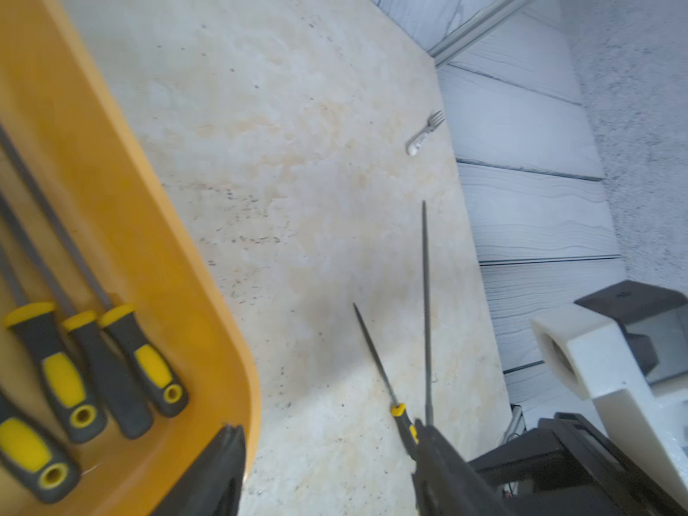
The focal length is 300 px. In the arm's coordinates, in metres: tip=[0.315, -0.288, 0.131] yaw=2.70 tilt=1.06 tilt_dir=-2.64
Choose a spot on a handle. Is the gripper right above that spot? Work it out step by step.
Handle: at (162, 385)
Going straight down, the gripper lands at: (186, 403)
Offset right in the picture ~ -0.014 m
Offset up in the picture ~ 0.009 m
Picture right, in the arm's axes = (cos(yaw), sin(yaw)) = (cos(2.70), sin(2.70)) = (-0.904, 0.427)
Picture up, in the arm's axes = (-sin(yaw), cos(yaw)) = (-0.427, -0.904)
Move = offset right * picture right + offset up * picture up = -0.014 * (-0.904, 0.427) + 0.009 * (-0.427, -0.904) = (0.009, -0.014) m
Target = tip + move = (0.315, -0.288) + (0.009, -0.014) = (0.324, -0.302) m
Length of the move = sqrt(0.009**2 + (-0.014)**2) = 0.017 m
Lined up (within 0.02 m)? 0.017 < 0.02, so yes
